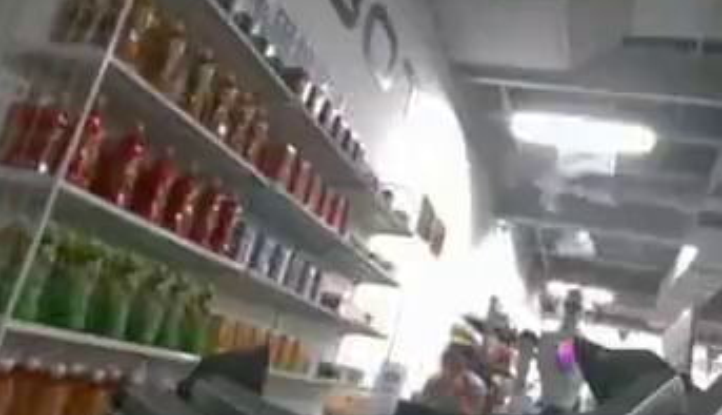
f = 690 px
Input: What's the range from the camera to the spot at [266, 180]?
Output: 92.3 inches from the camera.
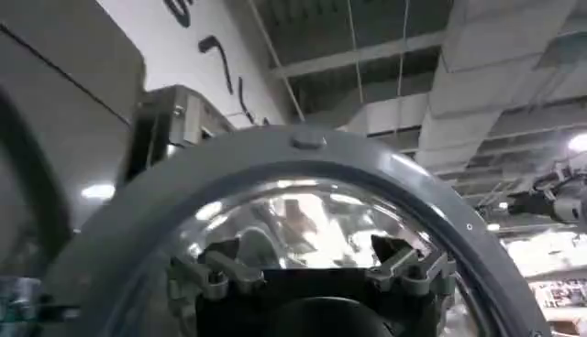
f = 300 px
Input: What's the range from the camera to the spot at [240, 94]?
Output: 125.6 inches from the camera.
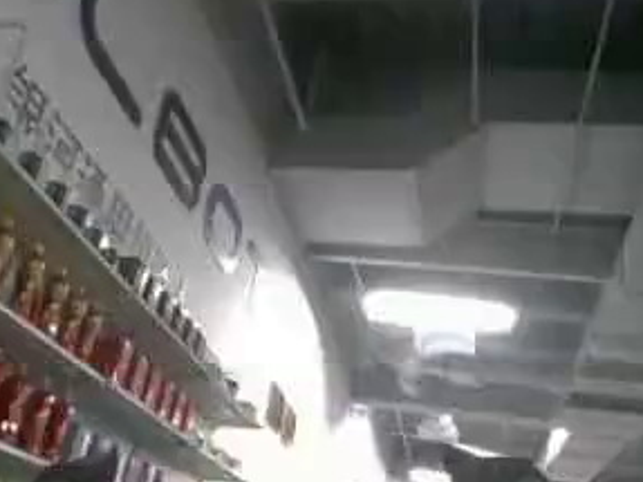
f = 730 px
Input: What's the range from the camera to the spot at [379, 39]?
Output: 195.2 inches from the camera.
